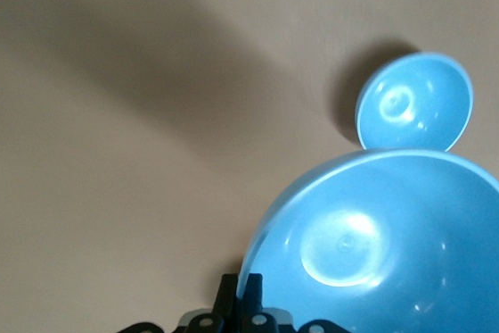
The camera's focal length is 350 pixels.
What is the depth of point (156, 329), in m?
0.112
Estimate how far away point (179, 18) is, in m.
0.369
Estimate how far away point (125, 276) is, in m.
0.518
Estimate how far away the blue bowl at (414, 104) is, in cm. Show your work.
True size ≈ 13.3 cm
Edges: (358, 99), (472, 102)
Size in pixels = sqrt((472 - 358)^2 + (102 - 99)^2) = 114 px
Depth = focal length * true size / size in pixels = 350 * 13.3 / 114 = 40.8 cm
